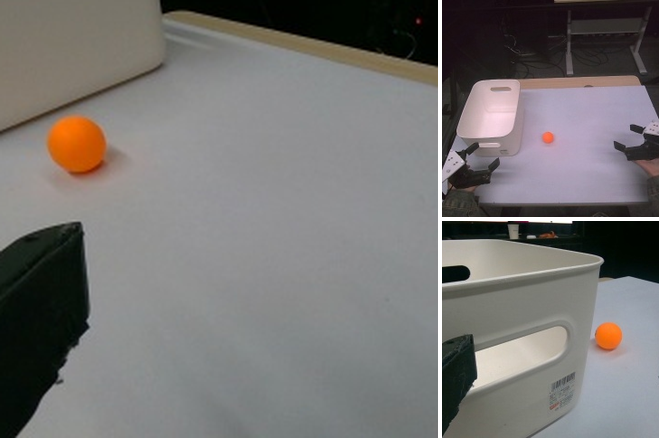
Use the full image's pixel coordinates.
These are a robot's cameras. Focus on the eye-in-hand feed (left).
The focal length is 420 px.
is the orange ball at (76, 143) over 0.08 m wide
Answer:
No
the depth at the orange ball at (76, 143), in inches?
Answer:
That's 11.4 in.
